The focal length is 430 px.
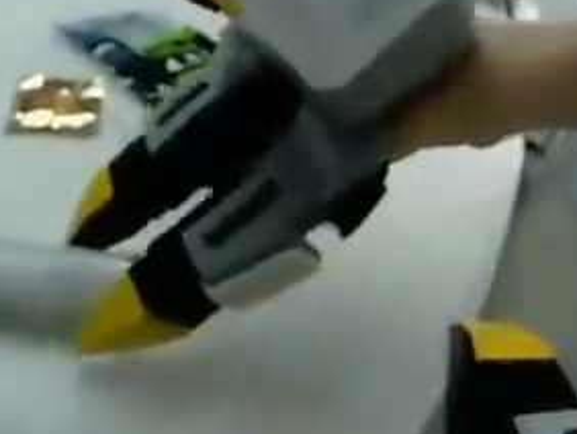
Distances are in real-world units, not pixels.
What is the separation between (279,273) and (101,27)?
322mm

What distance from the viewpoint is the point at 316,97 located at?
11.5 centimetres

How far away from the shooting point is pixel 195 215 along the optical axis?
13.2 centimetres

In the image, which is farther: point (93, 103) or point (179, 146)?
point (93, 103)

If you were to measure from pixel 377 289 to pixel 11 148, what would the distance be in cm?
22.9

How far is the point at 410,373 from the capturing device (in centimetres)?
21.2

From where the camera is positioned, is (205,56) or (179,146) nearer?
(179,146)

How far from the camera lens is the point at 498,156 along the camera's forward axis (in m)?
0.397

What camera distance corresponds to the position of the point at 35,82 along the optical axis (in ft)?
0.856

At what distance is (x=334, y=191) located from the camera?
0.116 metres

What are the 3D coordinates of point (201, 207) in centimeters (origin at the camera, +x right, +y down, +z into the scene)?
(-2.7, -0.3, 13.3)

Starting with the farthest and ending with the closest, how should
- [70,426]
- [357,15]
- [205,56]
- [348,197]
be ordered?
1. [205,56]
2. [70,426]
3. [348,197]
4. [357,15]

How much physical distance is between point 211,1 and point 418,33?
0.175 feet

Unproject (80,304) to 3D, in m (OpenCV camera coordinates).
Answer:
(-0.082, 0.039, 0.162)

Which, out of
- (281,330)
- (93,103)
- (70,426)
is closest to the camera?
(70,426)

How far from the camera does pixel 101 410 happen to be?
6.00 inches

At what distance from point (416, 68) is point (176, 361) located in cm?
14.8

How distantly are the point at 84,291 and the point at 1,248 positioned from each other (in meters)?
0.042

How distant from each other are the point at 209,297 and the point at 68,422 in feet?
0.281

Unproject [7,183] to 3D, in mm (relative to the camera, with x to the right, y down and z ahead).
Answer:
(-152, -14, 203)

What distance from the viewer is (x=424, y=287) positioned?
255 millimetres

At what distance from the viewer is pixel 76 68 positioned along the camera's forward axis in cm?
28.9

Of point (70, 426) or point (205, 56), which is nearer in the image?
point (70, 426)
